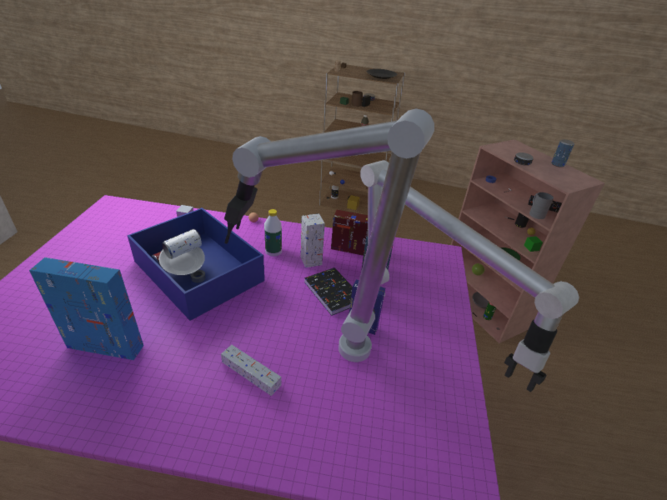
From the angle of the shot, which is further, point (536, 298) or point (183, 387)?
point (183, 387)

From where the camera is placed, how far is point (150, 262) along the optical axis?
1405 mm

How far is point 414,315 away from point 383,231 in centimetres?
55.3

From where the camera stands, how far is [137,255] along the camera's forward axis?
4.893 feet

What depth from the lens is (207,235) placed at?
1.711 m

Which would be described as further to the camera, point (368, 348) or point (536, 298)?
point (368, 348)

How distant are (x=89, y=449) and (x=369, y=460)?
676 millimetres

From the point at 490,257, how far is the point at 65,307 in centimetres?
111.7

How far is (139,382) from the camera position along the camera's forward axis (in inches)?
45.33

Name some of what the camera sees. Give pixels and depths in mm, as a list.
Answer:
- bottle (273, 234): 1573 mm
- box (89, 307): 1092 mm

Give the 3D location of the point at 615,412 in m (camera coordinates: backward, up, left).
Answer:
(-2.147, -0.838, -1.459)

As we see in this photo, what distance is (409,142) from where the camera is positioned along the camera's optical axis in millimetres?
820

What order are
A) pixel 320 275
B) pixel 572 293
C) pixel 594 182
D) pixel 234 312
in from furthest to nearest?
pixel 594 182 > pixel 320 275 > pixel 234 312 > pixel 572 293

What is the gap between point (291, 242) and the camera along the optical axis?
5.625ft

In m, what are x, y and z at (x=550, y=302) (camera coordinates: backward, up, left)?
(-0.936, -0.117, -0.489)

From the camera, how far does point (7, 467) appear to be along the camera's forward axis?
1.737 m

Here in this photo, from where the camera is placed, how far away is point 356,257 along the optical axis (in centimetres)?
166.4

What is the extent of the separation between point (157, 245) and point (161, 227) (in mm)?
78
